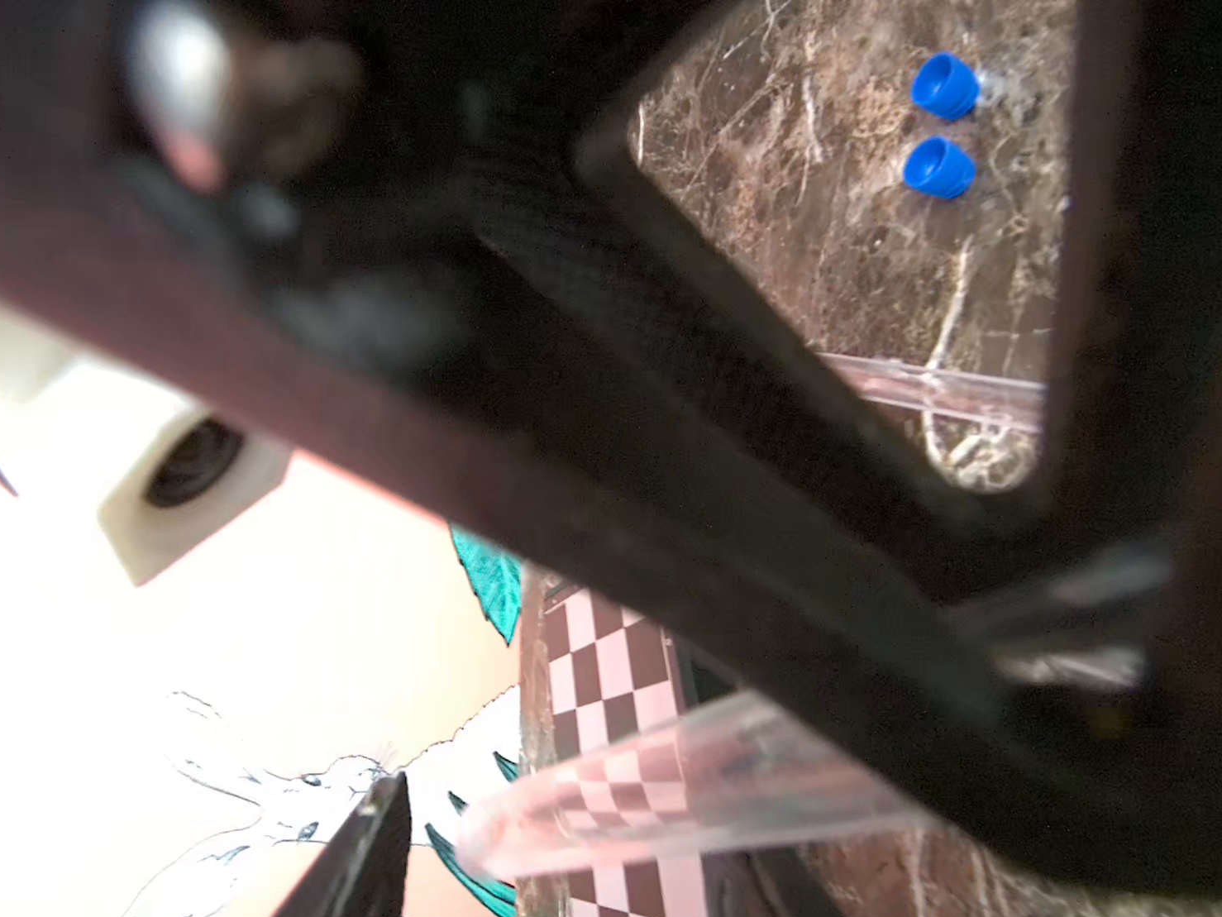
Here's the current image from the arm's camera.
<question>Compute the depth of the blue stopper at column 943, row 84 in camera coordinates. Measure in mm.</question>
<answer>About 194mm.</answer>
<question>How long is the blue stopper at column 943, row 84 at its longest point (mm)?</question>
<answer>About 22mm.</answer>
